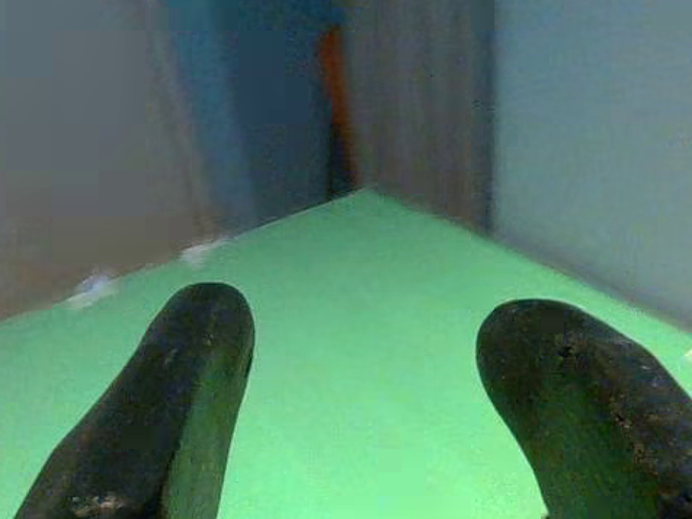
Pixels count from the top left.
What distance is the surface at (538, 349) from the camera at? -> That's 8.4 centimetres.
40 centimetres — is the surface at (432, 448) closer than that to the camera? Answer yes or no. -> yes
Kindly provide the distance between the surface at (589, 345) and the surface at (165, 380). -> About 5.4 centimetres.
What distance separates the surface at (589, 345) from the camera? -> It's roughly 7.7 centimetres from the lens.
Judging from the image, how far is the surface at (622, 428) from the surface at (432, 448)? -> Somewhere around 29.2 centimetres.
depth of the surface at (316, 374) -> That's 41.5 centimetres.
